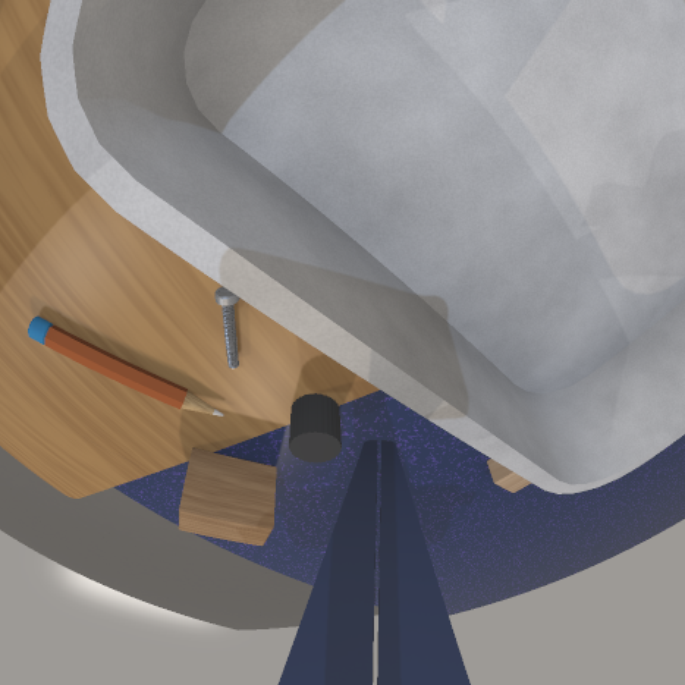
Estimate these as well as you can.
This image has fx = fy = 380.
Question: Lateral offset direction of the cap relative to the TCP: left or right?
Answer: left

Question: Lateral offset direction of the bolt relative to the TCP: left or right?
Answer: left

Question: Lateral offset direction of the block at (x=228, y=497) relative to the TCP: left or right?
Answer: left

